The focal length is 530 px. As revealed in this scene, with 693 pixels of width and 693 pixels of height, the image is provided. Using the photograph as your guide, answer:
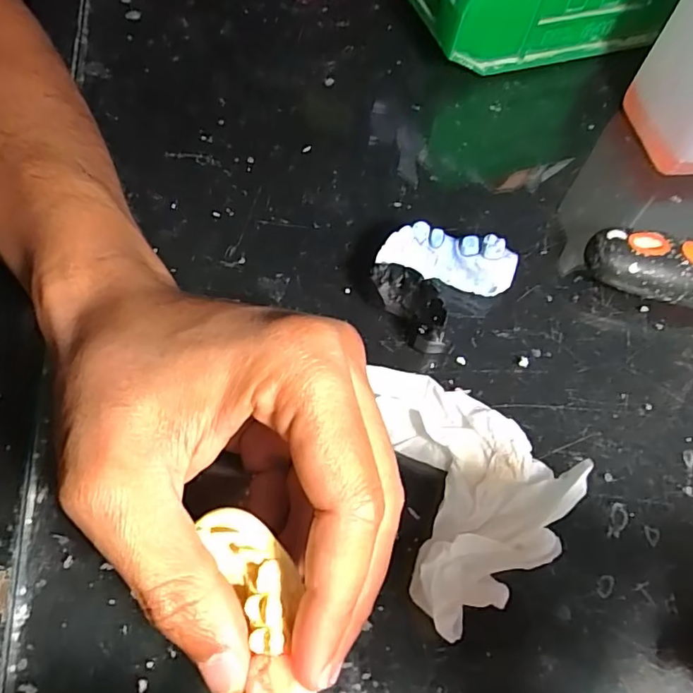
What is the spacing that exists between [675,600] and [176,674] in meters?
0.177

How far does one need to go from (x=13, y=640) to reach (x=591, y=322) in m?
0.262

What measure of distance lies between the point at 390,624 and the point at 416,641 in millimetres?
10

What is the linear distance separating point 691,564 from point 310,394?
16.8 cm

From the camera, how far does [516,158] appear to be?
0.402m

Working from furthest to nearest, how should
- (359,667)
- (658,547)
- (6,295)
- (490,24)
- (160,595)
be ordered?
(490,24), (6,295), (658,547), (359,667), (160,595)

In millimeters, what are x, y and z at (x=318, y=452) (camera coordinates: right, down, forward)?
(-7, 27, 135)

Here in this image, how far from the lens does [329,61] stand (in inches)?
12.96

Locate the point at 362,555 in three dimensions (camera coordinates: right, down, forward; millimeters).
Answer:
(4, 52, 133)

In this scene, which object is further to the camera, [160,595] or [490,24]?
[490,24]

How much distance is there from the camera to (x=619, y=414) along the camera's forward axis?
0.229 m

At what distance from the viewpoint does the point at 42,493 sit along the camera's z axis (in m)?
0.201

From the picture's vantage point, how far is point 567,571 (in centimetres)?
19.6

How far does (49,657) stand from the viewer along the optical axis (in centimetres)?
17.6

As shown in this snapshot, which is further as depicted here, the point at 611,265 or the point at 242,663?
the point at 611,265

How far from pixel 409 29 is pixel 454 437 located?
0.855 feet

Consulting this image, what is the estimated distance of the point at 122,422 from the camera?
5.46 inches

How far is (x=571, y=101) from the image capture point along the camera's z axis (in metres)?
0.359

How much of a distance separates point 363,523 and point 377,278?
0.408 feet

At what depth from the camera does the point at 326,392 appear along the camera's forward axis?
0.137m

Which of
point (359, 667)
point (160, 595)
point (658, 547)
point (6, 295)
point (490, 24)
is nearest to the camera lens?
point (160, 595)

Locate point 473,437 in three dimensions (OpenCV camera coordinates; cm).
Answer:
(4.8, 3.5, 20.3)

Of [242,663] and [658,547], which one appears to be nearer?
[242,663]
